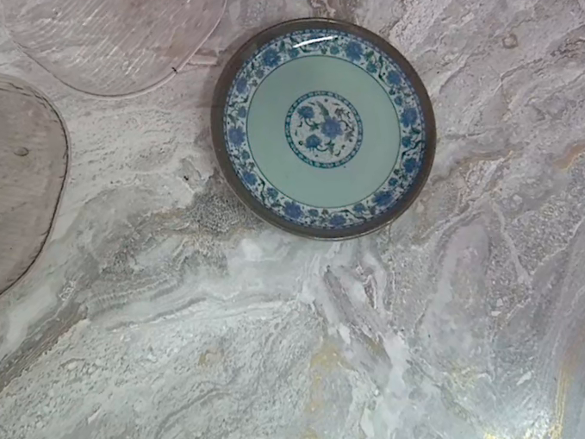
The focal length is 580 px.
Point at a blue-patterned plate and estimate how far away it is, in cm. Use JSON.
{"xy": [321, 122], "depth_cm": 40.2}
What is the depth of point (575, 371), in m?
0.362
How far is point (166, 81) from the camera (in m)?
0.406
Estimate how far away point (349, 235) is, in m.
0.359
